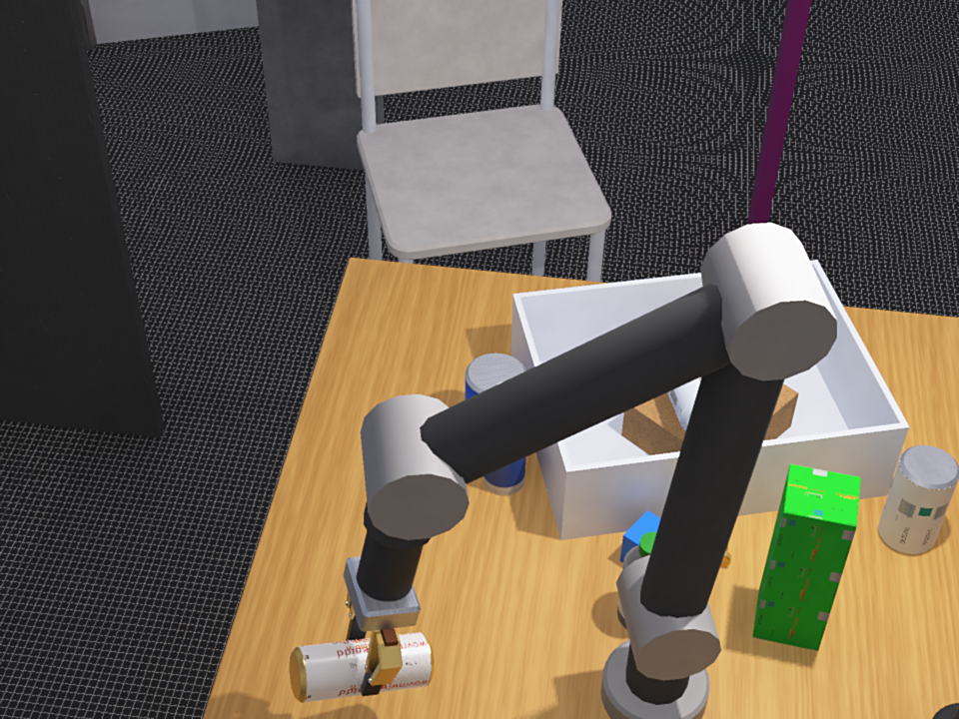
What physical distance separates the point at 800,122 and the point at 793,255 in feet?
9.158

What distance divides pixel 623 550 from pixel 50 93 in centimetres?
131.9

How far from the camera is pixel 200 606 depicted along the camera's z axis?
2607 millimetres

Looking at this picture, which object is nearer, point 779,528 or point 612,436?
point 779,528

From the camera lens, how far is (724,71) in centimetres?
393.4

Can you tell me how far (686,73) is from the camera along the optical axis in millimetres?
3924

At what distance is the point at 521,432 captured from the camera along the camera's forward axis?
1146 millimetres

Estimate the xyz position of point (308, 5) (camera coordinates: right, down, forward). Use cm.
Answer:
(-39.6, -81.9, 326.9)

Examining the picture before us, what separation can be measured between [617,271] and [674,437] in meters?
1.665

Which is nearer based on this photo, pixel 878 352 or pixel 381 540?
pixel 381 540

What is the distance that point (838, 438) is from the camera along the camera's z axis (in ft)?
5.251

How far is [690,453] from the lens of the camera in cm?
120.8

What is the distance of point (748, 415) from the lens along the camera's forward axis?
1.151m

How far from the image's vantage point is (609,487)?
1587 mm

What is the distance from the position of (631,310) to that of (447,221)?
3.101ft

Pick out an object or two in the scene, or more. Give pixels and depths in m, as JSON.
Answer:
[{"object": "can", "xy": [918, 499], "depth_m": 1.561}]

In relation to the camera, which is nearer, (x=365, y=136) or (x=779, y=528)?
(x=779, y=528)

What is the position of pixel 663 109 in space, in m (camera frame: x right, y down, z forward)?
(0.495, -0.672, 3.795)
